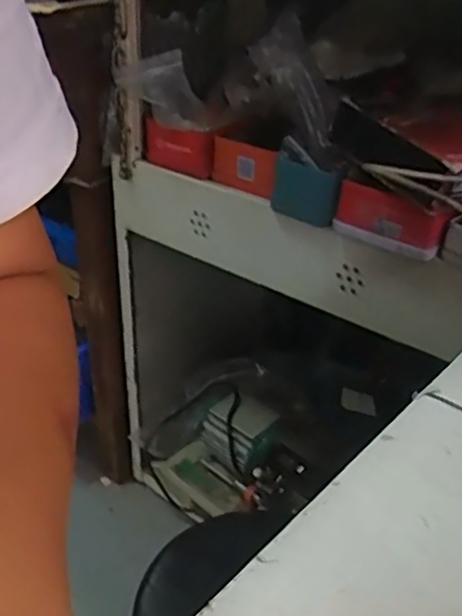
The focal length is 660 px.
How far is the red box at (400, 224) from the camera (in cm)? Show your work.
Opposite edges: (337, 204), (443, 237)
True size ~ 10.2 cm
Apparent size = sqrt((443 - 337)**2 + (237 - 204)**2) = 111 px
Depth = focal length * true size / apparent size = 660 * 10.2 / 111 = 60.6 cm
